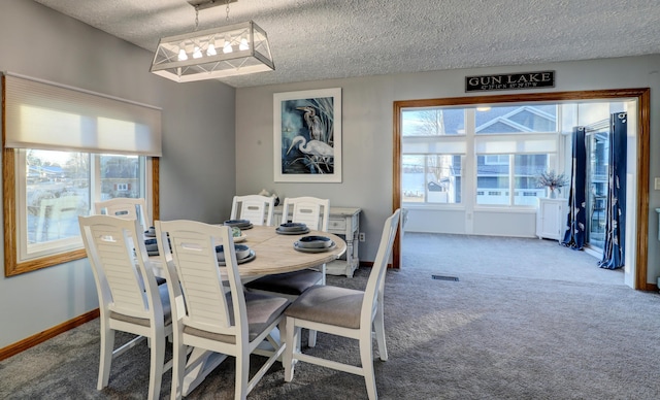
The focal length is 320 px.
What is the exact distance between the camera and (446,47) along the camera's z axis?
3.23 metres

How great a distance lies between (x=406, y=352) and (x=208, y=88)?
3740 mm

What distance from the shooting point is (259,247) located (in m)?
2.10

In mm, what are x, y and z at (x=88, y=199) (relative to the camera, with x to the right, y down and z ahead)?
(-2099, -4, 2793)

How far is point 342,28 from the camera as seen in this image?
2797mm

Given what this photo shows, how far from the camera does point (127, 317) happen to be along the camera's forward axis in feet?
5.84

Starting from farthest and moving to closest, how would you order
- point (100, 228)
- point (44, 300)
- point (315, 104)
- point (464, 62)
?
point (315, 104) > point (464, 62) > point (44, 300) > point (100, 228)

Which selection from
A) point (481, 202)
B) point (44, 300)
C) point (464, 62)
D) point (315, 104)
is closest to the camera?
point (44, 300)

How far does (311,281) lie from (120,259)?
121 cm

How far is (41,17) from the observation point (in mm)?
2357

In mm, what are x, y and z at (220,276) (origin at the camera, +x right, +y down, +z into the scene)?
(-525, 367, 1538)

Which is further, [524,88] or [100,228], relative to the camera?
[524,88]

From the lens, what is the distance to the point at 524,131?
6.61m

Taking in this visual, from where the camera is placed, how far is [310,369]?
2.04 m

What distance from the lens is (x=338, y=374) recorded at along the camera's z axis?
200 cm

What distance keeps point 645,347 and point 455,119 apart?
5401 millimetres

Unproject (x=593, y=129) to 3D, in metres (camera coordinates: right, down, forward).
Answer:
(4.31, -1.16, 5.27)

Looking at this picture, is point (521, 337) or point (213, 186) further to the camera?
point (213, 186)

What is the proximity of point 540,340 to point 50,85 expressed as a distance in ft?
13.5

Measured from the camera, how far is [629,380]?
6.36 feet

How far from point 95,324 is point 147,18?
8.34ft

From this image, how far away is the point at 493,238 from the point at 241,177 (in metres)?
4.97
